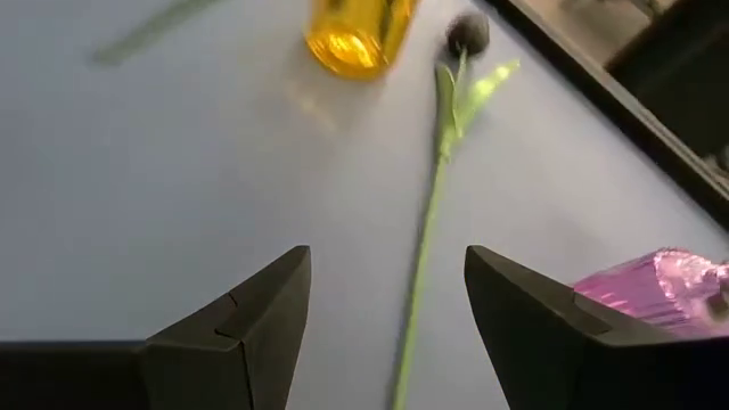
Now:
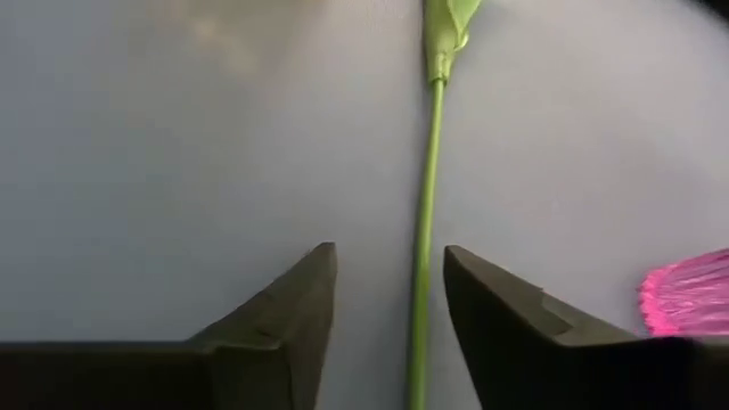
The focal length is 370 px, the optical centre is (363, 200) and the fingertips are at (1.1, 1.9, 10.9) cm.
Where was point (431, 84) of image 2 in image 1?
[436, 159]
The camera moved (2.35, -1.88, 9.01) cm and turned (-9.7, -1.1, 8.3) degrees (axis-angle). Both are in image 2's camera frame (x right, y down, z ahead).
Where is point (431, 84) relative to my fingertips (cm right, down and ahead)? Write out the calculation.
Same point in image 1: (436, 159)
Lens distortion: small
With the camera's turn undone = (436, 159) rotated by (9.7, 1.1, -8.3) degrees = (435, 82)
Disparity in x = 435 - 431 = 4 px, too small to triangulate
Depth ≈ 14.2 cm
Right of the camera = (x - centre x) * depth / focal length = (431 - 363) * 14.2 / 370 = 2.6 cm
Down from the camera = (y - centre y) * depth / focal length = (84 - 200) * 14.2 / 370 = -4.5 cm
From the fingertips = (right, down, depth) - fingertips = (2.6, -4.5, 14.2) - (1.1, 1.9, 10.9) = (1.5, -6.4, 3.3) cm
Is that point where the fingertips would close? no
